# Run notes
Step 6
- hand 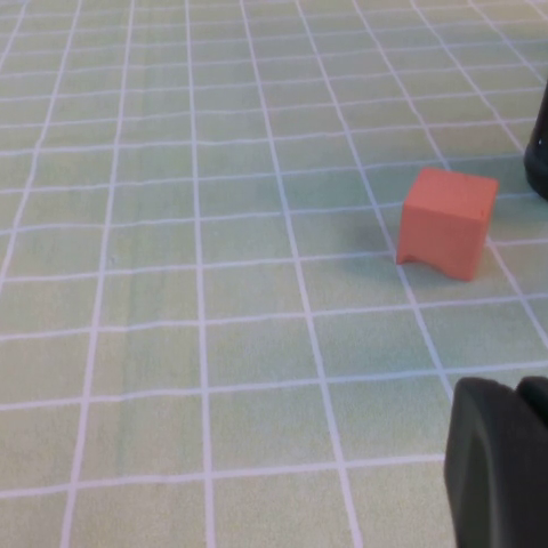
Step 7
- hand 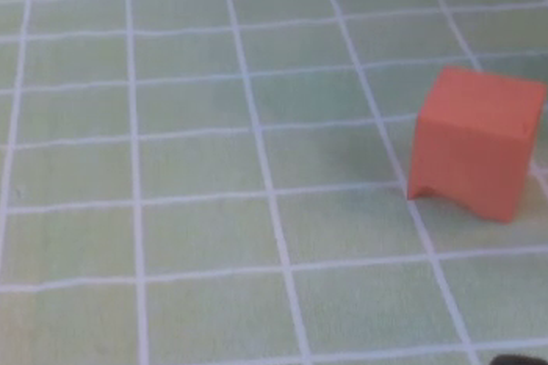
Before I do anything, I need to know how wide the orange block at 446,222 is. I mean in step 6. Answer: about 3.7 centimetres
